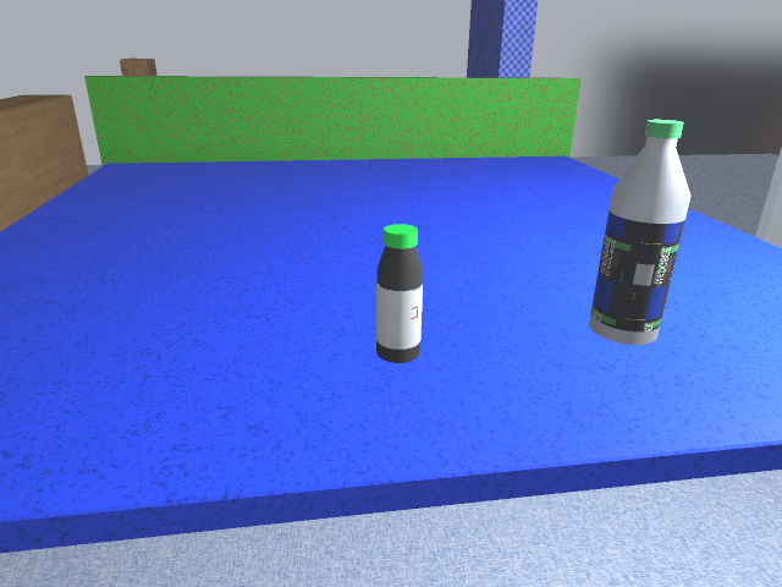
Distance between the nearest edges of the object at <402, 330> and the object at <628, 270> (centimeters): 19.0 cm
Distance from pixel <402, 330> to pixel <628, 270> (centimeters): 22.7 cm
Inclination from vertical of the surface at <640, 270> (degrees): 0°
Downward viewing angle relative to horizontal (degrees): 24°
